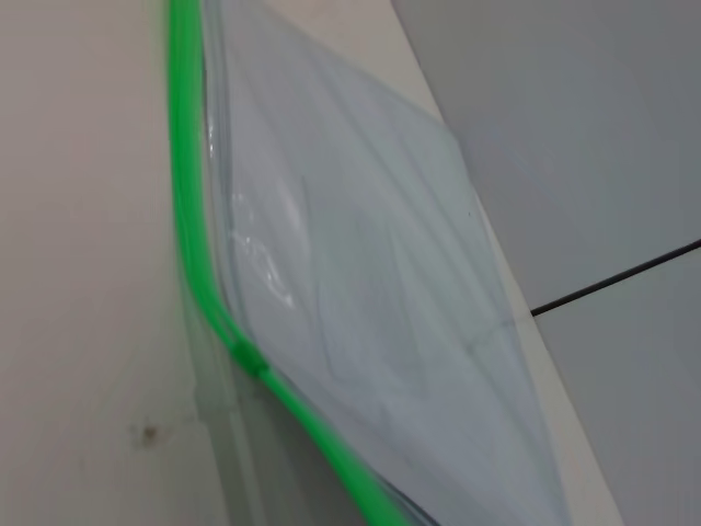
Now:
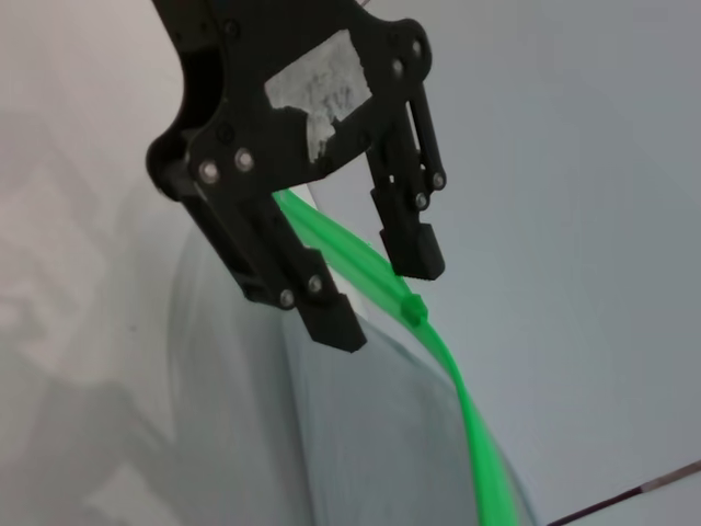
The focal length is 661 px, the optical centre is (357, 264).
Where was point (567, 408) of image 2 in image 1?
[639, 158]
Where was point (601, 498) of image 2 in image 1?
[667, 247]
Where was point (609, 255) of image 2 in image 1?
out of view
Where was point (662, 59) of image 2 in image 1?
out of view
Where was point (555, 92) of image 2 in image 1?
out of view
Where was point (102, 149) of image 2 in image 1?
out of view
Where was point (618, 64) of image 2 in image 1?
out of view
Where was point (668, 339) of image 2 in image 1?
out of view
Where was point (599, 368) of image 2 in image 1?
[680, 113]
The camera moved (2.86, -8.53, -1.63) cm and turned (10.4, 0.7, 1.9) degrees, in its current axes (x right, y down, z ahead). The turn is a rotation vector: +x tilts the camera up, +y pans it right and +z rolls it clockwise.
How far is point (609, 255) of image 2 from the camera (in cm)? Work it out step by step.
Match in image 1: out of view, so can't triangulate
Depth ≈ 41.6 cm
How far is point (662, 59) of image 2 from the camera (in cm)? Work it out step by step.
Match in image 1: out of view, so can't triangulate
Depth ≈ 41.1 cm
